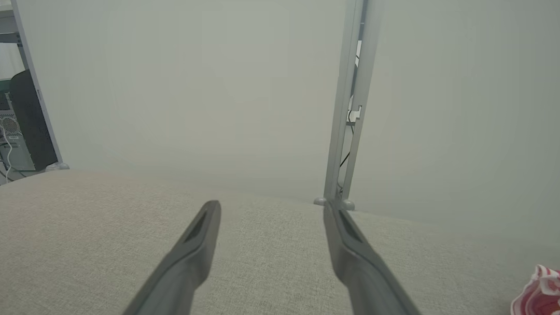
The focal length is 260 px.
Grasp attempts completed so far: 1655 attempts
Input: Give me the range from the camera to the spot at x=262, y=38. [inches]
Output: 25.1 in
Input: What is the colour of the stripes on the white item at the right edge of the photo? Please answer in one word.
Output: Red
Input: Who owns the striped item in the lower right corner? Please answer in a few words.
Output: The photo cannot show that.
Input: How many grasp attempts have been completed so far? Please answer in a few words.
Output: 1655 attempts
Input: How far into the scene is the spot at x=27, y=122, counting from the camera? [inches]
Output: 45.7 in
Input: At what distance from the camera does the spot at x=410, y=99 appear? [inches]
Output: 23.9 in
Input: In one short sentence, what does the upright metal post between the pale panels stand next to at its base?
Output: The base of the post stands next to the far edge of the carpet-like surface.
